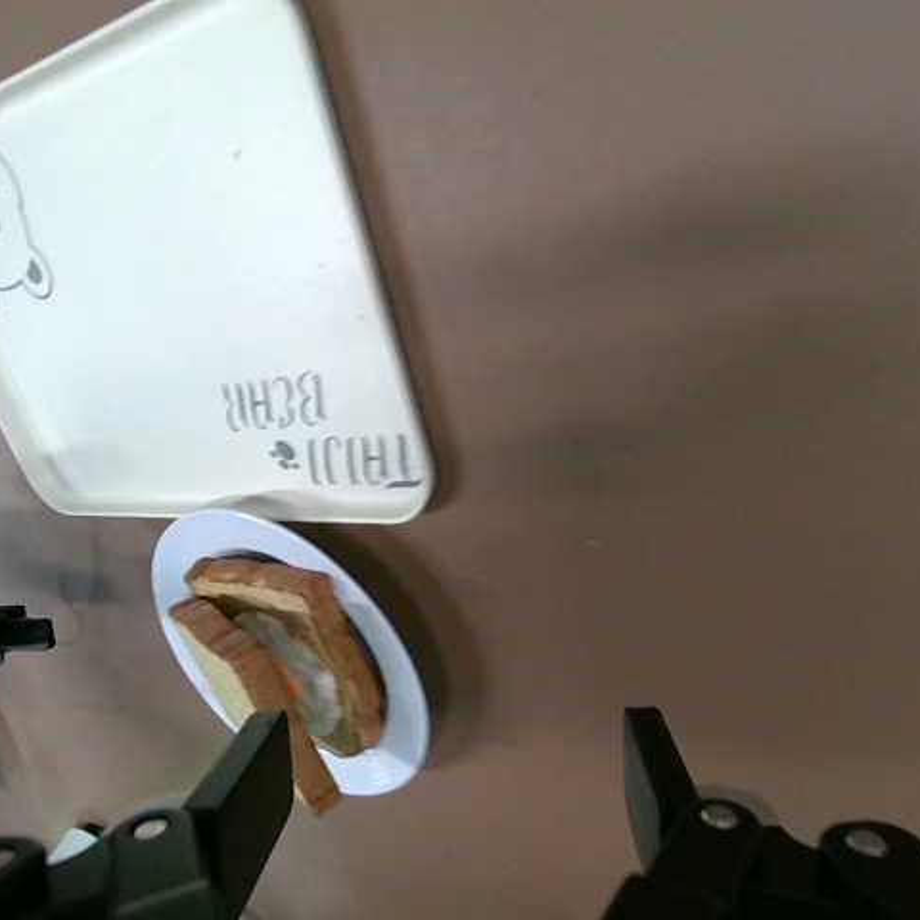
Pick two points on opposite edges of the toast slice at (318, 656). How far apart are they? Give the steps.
Actual span ~ 13.3 cm
Endpoints: (240, 560), (380, 731)
Span in the image = sqrt((380 - 240)**2 + (731 - 560)**2) = 221 px
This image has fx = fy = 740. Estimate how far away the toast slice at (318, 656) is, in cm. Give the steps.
Depth = focal length * actual span / span in the image = 740 * 13.3 / 221 = 44.5 cm
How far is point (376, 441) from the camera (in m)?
0.391
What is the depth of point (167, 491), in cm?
50.0
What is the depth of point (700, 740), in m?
0.380
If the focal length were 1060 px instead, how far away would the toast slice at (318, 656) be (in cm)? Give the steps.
Depth = focal length * actual span / span in the image = 1060 * 13.3 / 221 = 63.8 cm
